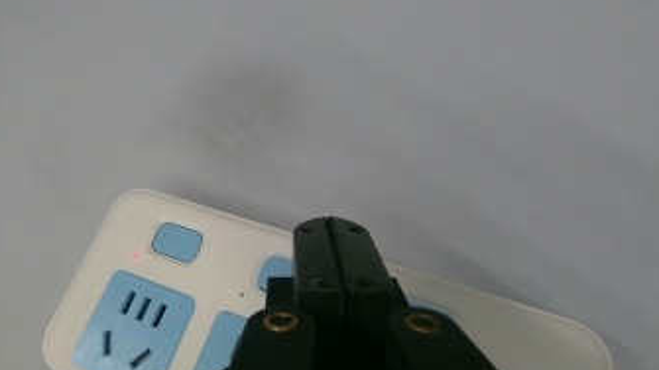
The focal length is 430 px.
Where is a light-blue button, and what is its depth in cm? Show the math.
Pixel: (178, 243)
Edge pixels: (172, 256), (182, 226)
Apparent span = sqrt((182 - 172)^2 + (256 - 226)^2) = 32 px
Actual span ≈ 1.1 cm
Distance from the camera = focal length * actual span / apparent span = 430 * 1.1 / 32 = 14.8 cm
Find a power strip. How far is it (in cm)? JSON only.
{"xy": [166, 294], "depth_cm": 14.2}
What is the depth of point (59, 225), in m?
0.197
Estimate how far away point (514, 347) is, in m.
0.116
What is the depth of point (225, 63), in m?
0.212
